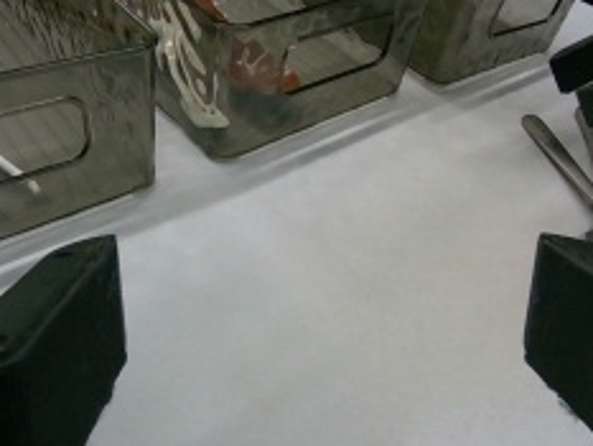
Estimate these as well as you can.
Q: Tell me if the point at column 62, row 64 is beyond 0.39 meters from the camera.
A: nope
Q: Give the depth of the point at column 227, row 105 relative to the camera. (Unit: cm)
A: 26.4 centimeters
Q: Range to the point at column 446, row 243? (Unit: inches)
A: 10.8 inches
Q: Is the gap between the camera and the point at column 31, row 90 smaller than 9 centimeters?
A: nope
